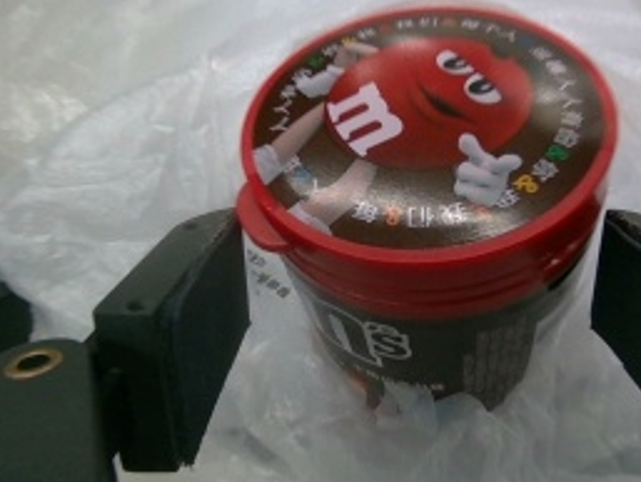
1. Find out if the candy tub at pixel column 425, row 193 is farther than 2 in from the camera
yes
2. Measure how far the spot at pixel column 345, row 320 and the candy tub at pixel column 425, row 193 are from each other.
23 mm
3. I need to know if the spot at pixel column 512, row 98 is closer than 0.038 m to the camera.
no
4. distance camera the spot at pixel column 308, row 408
133 mm
